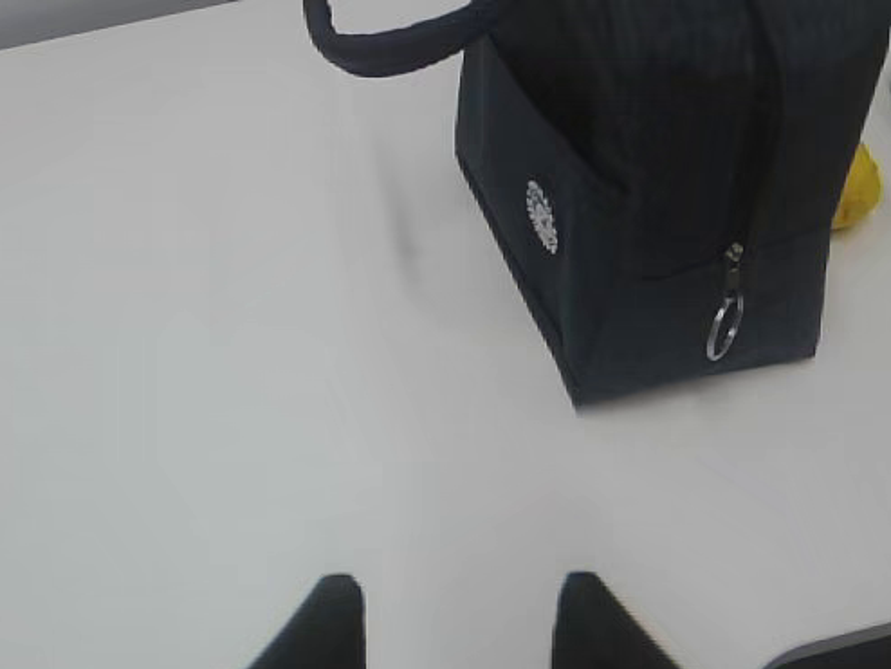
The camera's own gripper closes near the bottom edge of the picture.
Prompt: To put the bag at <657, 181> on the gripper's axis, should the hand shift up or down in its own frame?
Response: Go up.

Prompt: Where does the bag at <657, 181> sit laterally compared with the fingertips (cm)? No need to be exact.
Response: About 7 centimeters to the right, I think.

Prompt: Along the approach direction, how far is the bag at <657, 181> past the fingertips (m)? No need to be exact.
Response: About 0.23 meters, forward only.

